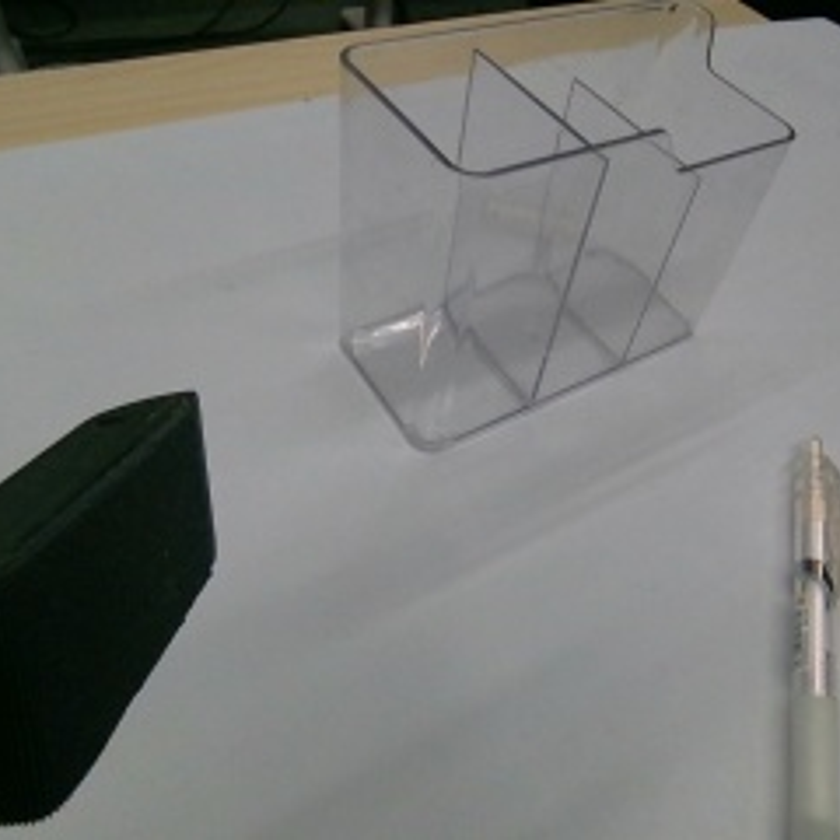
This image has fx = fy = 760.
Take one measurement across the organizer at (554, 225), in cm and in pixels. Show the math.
True size ≈ 13.8 cm
Opposite edges: (341, 256), (769, 186)
Apparent size = sqrt((769 - 341)^2 + (256 - 186)^2) = 434 px
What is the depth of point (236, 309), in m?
0.267
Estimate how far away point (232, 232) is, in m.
0.293
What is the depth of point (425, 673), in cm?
19.6
